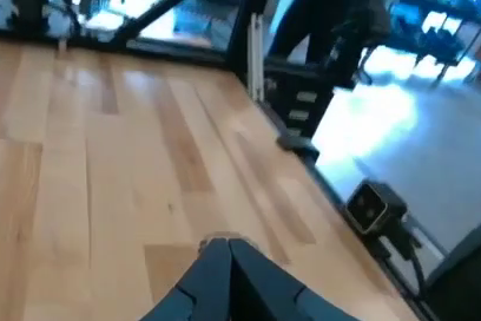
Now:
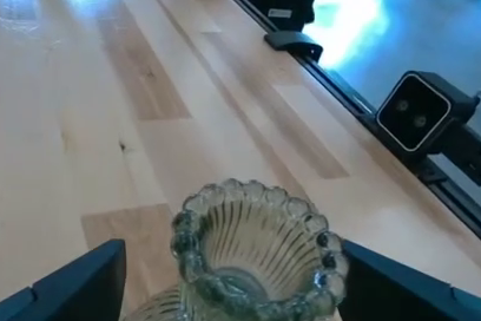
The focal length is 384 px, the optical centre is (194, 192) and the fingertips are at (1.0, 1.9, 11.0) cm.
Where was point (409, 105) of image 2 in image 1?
[364, 202]
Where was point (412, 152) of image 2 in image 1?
[365, 234]
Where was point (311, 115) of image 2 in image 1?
[300, 200]
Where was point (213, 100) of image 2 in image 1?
[232, 183]
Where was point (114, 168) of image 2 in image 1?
[164, 219]
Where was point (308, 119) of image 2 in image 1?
[297, 203]
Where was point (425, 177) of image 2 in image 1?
[376, 252]
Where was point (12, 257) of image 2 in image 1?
[104, 261]
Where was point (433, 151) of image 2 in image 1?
[380, 234]
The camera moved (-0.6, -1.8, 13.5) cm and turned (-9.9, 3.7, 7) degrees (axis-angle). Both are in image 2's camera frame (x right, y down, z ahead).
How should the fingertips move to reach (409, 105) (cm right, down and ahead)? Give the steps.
Same point in image 1: (364, 202)
Lens distortion: small
Corrected for the turn = (364, 202) rotated by (9.9, -3.7, -7) degrees = (333, 117)
Disparity in x = 333 - 409 = -76 px
Pixels from centre = 333 - 194 = 139 px
Depth = (focal length * move right - pixels from centre * move ahead) / disparity = (384 * (-0.6) - 139 * 13.5) / (-76) = (-230.4 - 1876.5) / (-76) = -2106.9 / (-76) = 27.7 cm
Right of the camera ~ 15.7 cm
Down from the camera ~ -6.4 cm
Offset = (right, down, depth) - fingertips = (15.7, -6.4, 27.7) - (1.0, 1.9, 11.0) = (14.7, -8.3, 16.7) cm
Between the fingers? no
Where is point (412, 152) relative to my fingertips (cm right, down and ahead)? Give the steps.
Same point in image 1: (365, 234)
Lens distortion: small
Corrected for the turn = (365, 234) rotated by (9.9, -3.7, -7) degrees = (336, 148)
Disparity in x = 336 - 412 = -76 px
Pixels from centre = 336 - 194 = 142 px
Depth = (focal length * move right - pixels from centre * move ahead) / disparity = (384 * (-0.6) - 142 * 13.5) / (-76) = (-230.4 - 1917) / (-76) = -2147.4 / (-76) = 28.3 cm
Right of the camera = (x - centre x) * depth / focal length = (412 - 194) * 28.3 / 384 = 16.1 cm
Down from the camera = (y - centre y) * depth / focal length = (152 - 192) * 28.3 / 384 = -2.9 cm
Offset = (right, down, depth) - fingertips = (16.1, -2.9, 28.3) - (1.0, 1.9, 11.0) = (15.1, -4.8, 17.3) cm
Between the fingers? no
